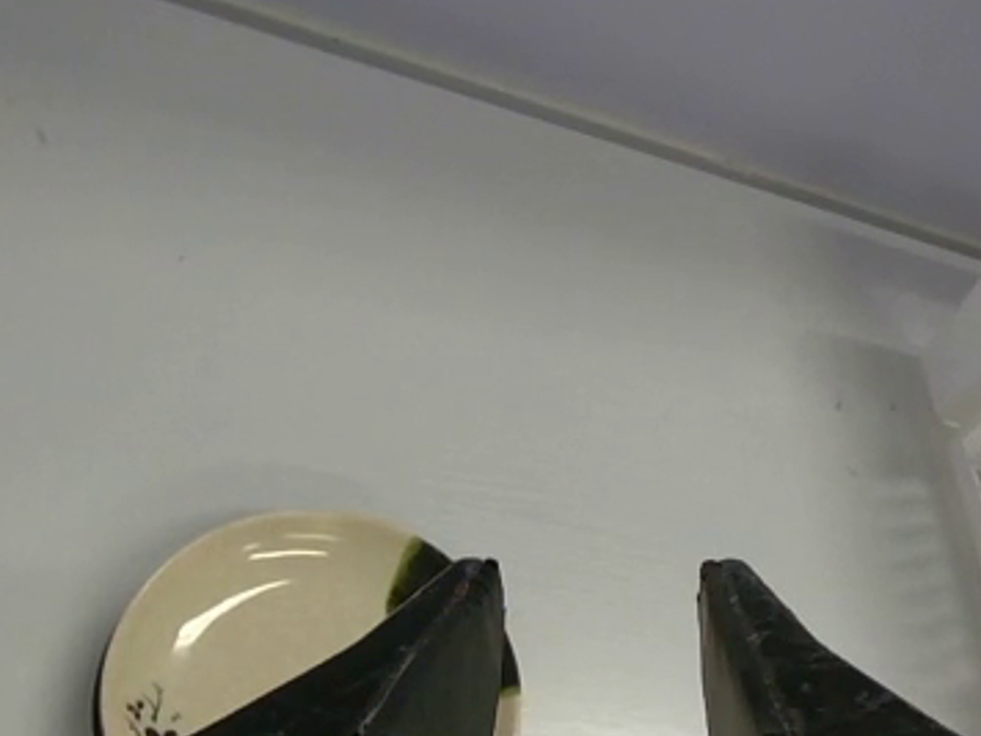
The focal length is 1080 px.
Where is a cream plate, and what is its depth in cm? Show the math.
Position in the image: (274, 594)
Edges: (96, 690), (394, 527)
Apparent size = sqrt((394 - 96)^2 + (690 - 527)^2) = 340 px
Real size ≈ 13.0 cm
Depth = focal length * real size / apparent size = 1080 * 13.0 / 340 = 41.3 cm
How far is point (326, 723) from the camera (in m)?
0.09
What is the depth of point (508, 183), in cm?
65.5
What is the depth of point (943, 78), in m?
0.77
